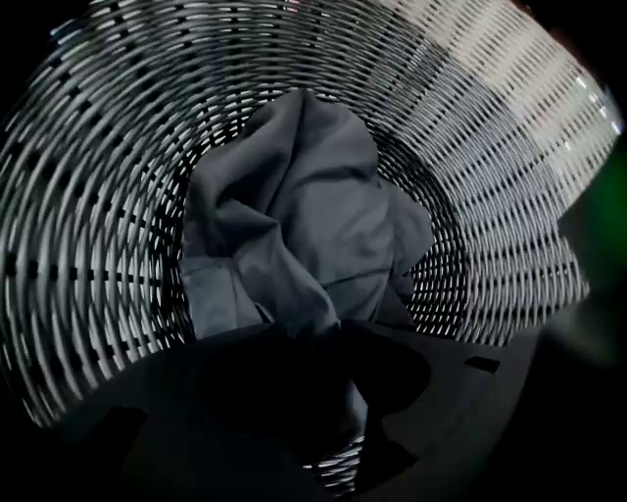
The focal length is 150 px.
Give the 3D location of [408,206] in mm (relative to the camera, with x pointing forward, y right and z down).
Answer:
(180, 131, -61)

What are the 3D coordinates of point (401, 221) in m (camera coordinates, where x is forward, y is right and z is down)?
(0.181, 0.119, -0.040)

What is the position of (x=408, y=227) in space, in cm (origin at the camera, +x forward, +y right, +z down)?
(18.1, 12.9, -3.1)

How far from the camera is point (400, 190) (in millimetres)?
183

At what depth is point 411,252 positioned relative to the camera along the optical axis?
0.184 m

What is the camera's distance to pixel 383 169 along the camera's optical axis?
0.722 ft

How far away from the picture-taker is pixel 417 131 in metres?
0.147

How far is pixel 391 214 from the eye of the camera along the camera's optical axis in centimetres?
18.0

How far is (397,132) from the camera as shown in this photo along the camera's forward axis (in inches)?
6.46

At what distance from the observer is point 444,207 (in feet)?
0.566

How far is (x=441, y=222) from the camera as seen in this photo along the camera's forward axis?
179 mm

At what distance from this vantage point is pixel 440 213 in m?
0.179
